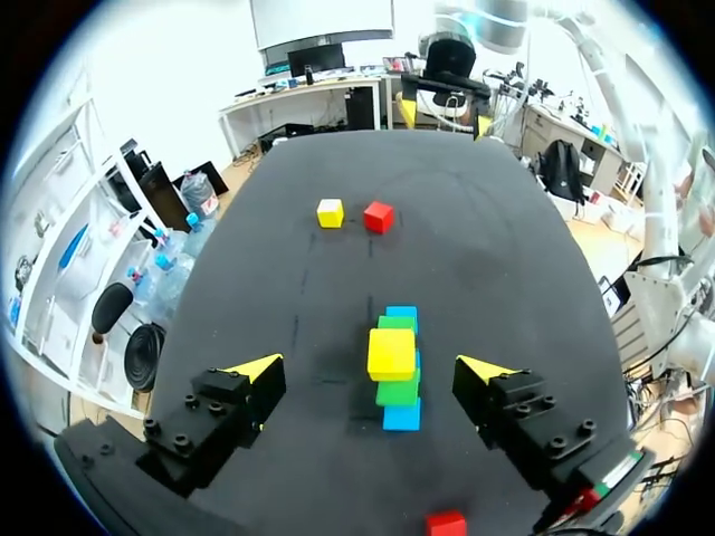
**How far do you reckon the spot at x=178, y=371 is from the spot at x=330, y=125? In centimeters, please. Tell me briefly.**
My estimate is 306.4 cm.

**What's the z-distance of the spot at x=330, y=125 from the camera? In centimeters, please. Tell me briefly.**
Approximately 253.1 cm.

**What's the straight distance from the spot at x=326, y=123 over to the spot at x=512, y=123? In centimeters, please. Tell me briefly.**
Estimated: 222.0 cm.

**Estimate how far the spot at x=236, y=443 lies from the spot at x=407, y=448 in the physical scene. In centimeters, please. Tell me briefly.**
Roughly 18.1 cm in a straight line.

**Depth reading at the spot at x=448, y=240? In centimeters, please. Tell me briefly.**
32.0 cm or so.

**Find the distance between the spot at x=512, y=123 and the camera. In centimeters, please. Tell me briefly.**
It's 160.1 cm away.

